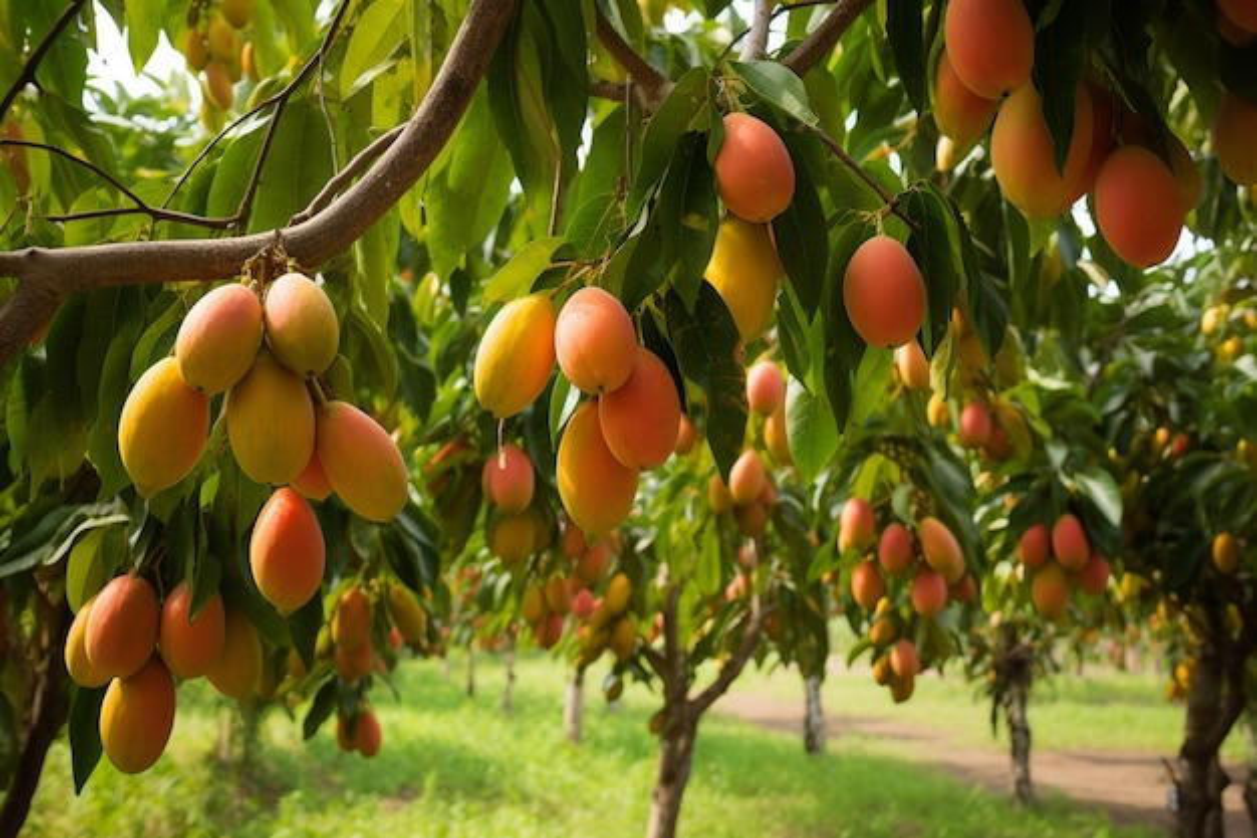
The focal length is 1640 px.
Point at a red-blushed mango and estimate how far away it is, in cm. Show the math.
Position in the image: (161, 429)
Edges: (149, 497), (171, 356)
Apparent size = sqrt((171 - 149)^2 + (497 - 356)^2) = 143 px
Actual size: about 11.0 cm
Distance from the camera = focal length * actual size / apparent size = 1640 * 11.0 / 143 = 126.2 cm
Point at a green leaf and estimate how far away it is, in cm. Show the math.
Position in the image: (711, 368)
Edges: (699, 286), (727, 477)
Apparent size = sqrt((727 - 699)^2 + (477 - 286)^2) = 193 px
Actual size: about 15.4 cm
Distance from the camera = focal length * actual size / apparent size = 1640 * 15.4 / 193 = 130.9 cm
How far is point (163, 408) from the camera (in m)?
1.270
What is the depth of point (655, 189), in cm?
129.4
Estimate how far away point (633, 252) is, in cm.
129.4
